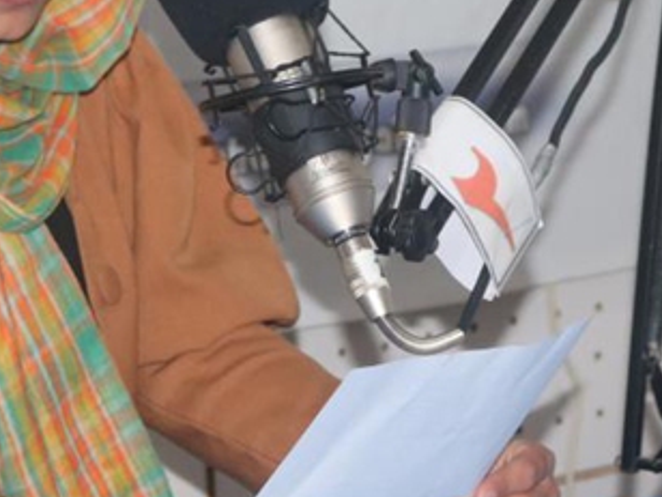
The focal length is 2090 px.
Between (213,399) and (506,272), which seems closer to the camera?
(506,272)

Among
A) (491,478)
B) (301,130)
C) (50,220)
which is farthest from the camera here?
(50,220)

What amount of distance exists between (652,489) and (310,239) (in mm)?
701

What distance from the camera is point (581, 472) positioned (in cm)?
265

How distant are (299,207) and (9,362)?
0.47m

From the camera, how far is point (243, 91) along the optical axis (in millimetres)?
1114

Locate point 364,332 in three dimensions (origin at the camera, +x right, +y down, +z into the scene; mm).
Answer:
(37, 94, 2370)

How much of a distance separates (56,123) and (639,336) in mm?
485

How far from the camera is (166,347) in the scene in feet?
5.33

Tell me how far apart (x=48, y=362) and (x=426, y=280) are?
0.92 metres

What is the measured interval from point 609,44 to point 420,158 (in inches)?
7.4

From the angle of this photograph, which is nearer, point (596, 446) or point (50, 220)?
point (50, 220)

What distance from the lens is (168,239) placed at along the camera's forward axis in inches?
63.9

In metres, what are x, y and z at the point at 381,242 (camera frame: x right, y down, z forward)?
(0.03, 0.00, 1.11)

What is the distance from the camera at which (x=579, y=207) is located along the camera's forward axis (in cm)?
253

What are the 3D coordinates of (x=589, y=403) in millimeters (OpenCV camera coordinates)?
(322, 192, 2647)

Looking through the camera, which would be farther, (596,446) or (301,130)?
(596,446)

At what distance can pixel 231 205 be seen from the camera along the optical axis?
5.45 ft

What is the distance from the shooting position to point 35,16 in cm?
148

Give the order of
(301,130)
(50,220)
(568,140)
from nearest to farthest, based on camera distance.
(301,130)
(50,220)
(568,140)

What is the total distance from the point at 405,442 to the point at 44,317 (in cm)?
44

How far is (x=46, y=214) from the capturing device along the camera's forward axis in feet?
5.10

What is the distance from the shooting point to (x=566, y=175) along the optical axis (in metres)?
2.50
